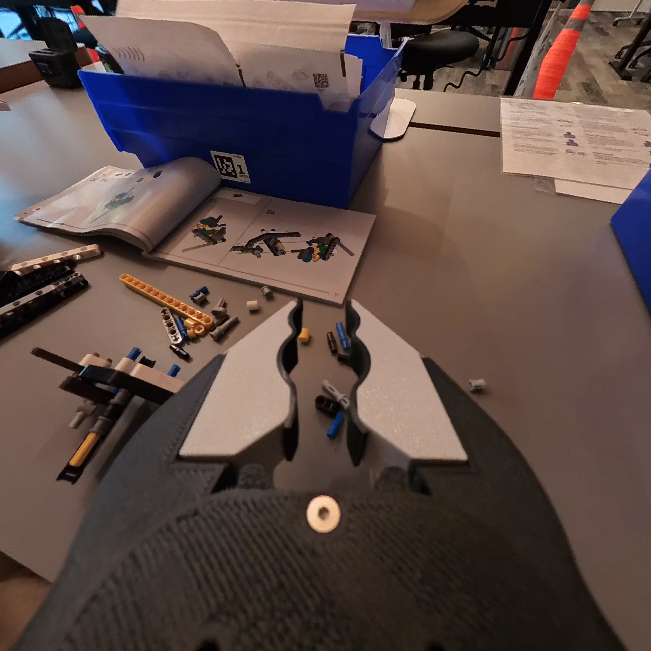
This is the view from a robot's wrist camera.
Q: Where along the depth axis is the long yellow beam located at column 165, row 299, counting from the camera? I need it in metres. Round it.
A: 0.22
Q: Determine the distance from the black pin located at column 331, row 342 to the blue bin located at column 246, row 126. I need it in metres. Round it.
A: 0.22
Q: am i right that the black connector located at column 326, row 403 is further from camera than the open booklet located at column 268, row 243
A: No
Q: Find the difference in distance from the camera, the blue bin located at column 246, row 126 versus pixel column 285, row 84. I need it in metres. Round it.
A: 0.04
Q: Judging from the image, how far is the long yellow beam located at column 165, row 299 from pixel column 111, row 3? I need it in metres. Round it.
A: 2.29
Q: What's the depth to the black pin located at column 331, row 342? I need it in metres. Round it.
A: 0.20
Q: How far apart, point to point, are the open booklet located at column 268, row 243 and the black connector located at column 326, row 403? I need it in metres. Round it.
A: 0.17
